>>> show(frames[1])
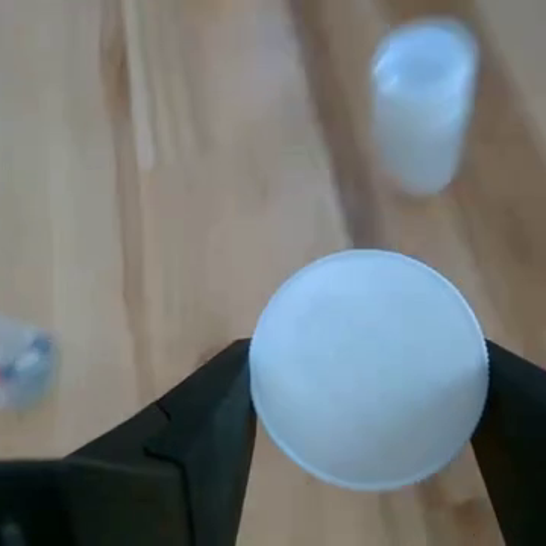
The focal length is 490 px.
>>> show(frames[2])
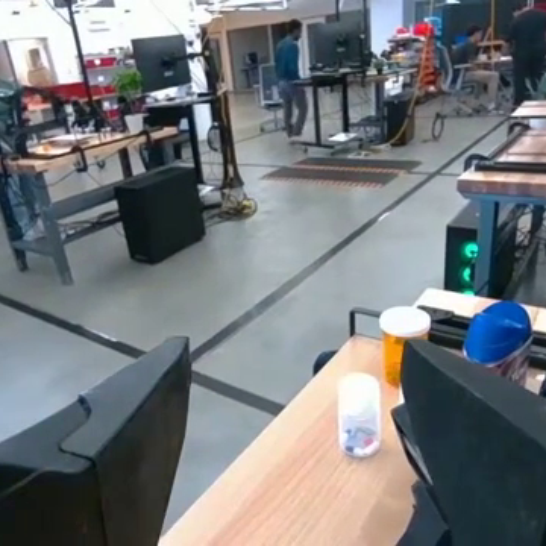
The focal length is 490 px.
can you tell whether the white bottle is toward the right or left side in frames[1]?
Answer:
Right
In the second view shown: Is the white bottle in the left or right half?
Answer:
Right
